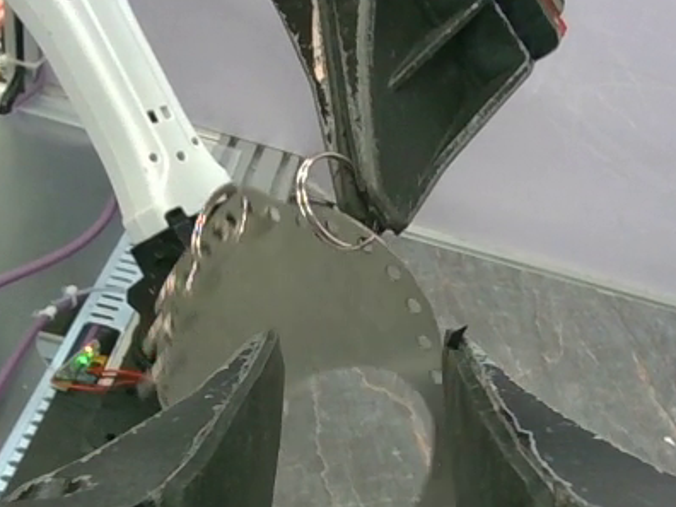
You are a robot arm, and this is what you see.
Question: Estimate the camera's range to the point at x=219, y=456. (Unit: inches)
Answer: 3.5

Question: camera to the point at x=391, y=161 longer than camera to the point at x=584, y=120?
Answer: No

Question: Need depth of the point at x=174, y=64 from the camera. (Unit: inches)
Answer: 30.3

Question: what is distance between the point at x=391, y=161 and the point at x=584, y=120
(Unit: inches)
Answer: 24.8

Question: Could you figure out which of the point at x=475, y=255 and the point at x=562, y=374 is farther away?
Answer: point at x=475, y=255

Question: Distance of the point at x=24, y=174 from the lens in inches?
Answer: 26.9

